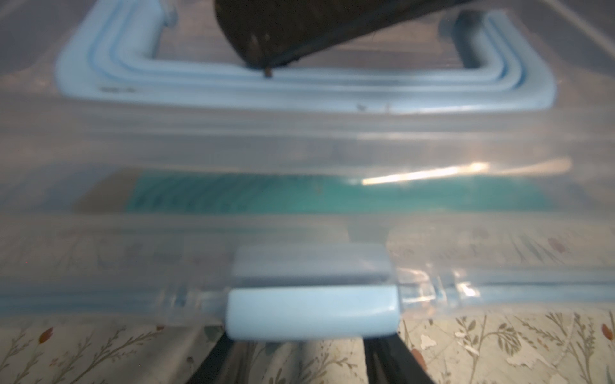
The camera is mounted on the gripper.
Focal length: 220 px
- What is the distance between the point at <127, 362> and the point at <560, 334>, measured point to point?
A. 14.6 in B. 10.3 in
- B
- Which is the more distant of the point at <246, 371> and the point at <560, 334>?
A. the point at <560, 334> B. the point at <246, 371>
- A
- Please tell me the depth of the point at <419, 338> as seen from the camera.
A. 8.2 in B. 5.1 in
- B
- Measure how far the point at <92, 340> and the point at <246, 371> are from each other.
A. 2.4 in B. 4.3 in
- B
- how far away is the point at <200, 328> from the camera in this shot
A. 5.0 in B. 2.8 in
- A
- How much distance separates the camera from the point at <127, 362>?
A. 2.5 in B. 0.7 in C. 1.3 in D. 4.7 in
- D
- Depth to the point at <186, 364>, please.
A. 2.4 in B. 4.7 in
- B
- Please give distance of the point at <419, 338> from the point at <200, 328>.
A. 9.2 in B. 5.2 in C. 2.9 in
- B
